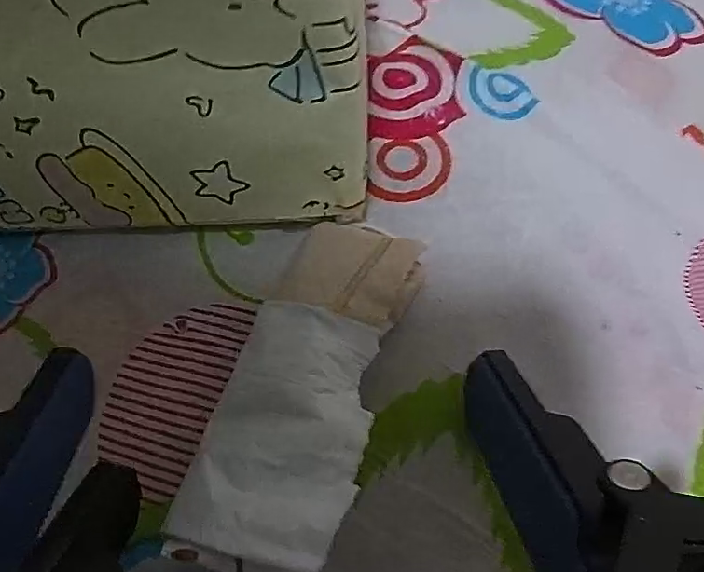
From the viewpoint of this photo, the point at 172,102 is 11.1 cm away.
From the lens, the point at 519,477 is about 9.0 cm away.
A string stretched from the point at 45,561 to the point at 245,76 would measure 9.6 cm.
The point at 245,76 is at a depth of 10.7 cm.
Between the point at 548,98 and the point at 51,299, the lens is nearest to the point at 51,299.
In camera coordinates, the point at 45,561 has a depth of 7.3 cm.
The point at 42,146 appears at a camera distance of 12.0 cm.
